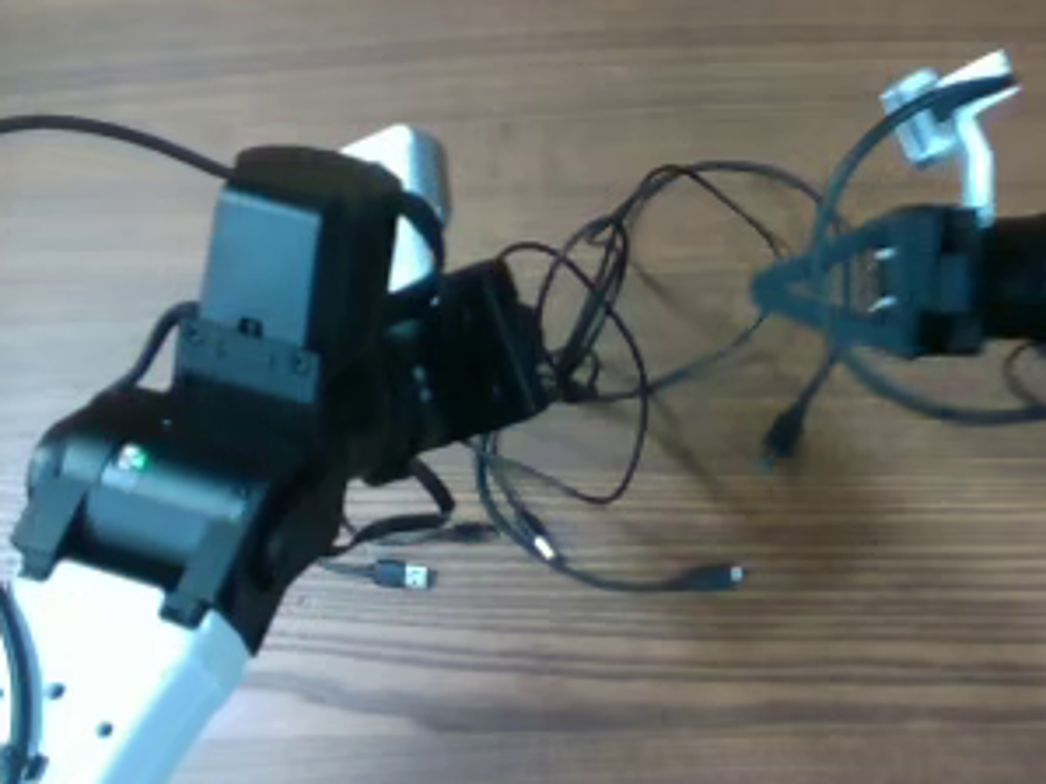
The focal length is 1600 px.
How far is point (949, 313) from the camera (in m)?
0.72
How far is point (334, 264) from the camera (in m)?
0.54
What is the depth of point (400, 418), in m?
0.60
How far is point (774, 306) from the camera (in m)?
0.70
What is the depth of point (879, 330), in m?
0.69
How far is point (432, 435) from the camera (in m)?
0.64
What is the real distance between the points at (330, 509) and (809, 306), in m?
0.25
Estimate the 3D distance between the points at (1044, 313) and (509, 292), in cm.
24.0
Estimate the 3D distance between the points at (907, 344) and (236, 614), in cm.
31.2
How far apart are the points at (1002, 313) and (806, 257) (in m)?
0.09
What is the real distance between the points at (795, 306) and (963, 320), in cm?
7.3
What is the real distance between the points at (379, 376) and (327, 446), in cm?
6.3
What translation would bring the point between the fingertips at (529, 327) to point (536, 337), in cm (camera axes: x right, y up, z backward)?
0.4, -0.5, 0.9
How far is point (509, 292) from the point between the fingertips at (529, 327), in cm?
10.3
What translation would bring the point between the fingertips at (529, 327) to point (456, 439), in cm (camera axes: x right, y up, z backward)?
-2.0, -4.8, 9.0
